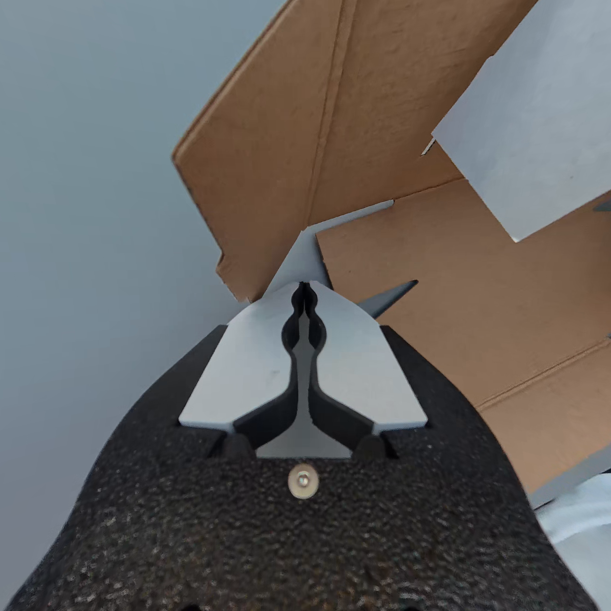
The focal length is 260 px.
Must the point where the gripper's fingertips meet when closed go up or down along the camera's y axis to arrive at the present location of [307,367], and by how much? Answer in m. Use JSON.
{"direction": "down", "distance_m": 0.049}

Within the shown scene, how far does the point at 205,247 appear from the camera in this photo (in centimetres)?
13.7

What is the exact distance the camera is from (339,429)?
70 mm

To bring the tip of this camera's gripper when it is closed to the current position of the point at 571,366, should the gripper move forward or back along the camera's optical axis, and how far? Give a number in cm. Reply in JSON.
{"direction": "forward", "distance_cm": 5.7}

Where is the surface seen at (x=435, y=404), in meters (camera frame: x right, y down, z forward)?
(0.034, 0.026, 0.067)

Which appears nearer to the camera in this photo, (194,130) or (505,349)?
(194,130)

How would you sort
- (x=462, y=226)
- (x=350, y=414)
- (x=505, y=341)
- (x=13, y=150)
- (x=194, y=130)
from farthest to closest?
(x=505, y=341) → (x=462, y=226) → (x=13, y=150) → (x=350, y=414) → (x=194, y=130)

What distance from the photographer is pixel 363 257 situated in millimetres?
153

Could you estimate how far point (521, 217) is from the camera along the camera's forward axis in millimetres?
79

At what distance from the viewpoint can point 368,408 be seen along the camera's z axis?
6.6 centimetres

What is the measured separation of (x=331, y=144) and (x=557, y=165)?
0.198 feet

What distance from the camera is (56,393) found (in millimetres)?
132

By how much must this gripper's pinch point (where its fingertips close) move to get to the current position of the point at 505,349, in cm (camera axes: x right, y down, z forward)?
(14.5, 4.3, 4.3)

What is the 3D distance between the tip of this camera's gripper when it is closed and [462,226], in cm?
11.0

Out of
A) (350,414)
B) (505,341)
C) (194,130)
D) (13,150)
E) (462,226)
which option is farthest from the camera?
(505,341)

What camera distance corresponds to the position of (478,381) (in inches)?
7.31

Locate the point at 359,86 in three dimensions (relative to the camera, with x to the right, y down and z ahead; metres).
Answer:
(0.013, -0.051, 0.060)

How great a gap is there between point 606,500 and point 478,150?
0.42 m

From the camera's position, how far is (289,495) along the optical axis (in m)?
0.05

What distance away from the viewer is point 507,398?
0.632 feet

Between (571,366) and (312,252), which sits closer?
(312,252)

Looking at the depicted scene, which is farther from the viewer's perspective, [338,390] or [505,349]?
[505,349]

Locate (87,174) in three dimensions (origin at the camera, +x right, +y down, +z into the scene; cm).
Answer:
(-10.3, -6.2, 12.1)

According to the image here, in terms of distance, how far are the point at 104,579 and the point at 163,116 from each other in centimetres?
16.2

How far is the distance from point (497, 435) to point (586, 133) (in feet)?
0.69

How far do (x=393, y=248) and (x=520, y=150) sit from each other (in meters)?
0.08

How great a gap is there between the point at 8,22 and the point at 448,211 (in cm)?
22.7
